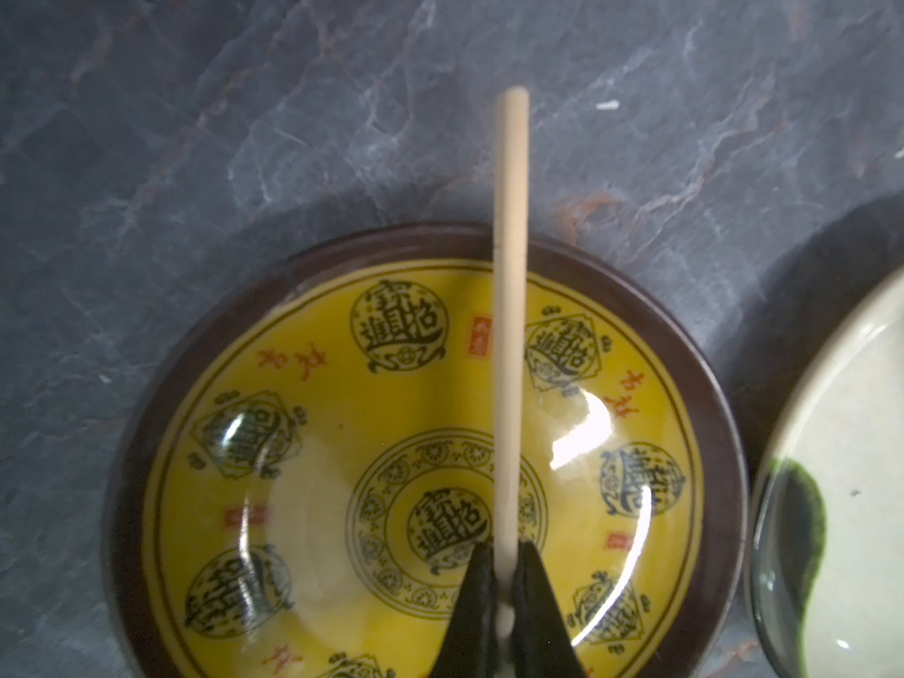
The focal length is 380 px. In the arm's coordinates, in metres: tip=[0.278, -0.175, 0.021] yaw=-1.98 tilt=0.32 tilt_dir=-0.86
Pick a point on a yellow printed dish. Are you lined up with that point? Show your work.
Yellow printed dish: at (301, 490)
Spot straight below the gripper: (498, 529)
Offset right in the picture ~ -0.050 m
Offset up in the picture ~ 0.014 m
Picture right, in the arm's axes = (cos(yaw), sin(yaw)) = (cos(-1.98), sin(-1.98)) = (-0.398, -0.917)
Picture up, in the arm's axes = (-sin(yaw), cos(yaw)) = (0.917, -0.398)
Move = offset right * picture right + offset up * picture up = -0.050 * (-0.398, -0.917) + 0.014 * (0.917, -0.398) = (0.033, 0.040) m
New position = tip + move = (0.278, -0.175) + (0.033, 0.040) = (0.311, -0.135) m
Length of the move = sqrt(0.033**2 + 0.040**2) = 0.052 m
Lined up (within 0.02 m)? 0.052 >= 0.02, so no
